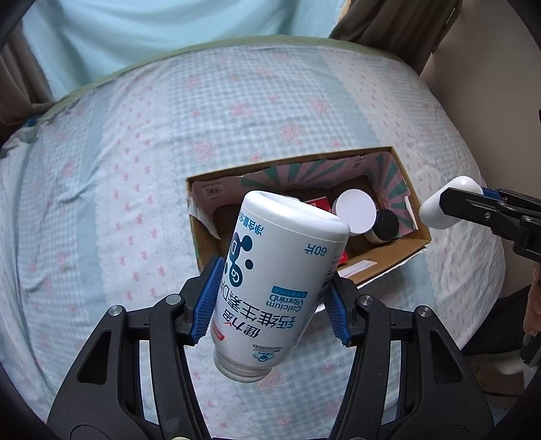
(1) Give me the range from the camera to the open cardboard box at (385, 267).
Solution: 0.221m.
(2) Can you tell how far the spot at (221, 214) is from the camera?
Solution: 0.307m.
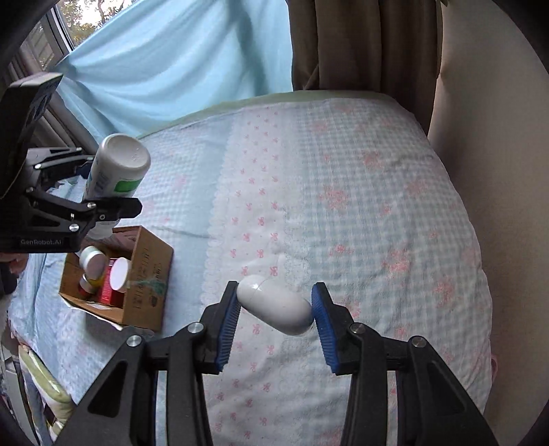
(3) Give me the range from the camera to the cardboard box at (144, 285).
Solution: 0.290m.
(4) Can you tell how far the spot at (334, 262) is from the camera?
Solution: 0.305m.
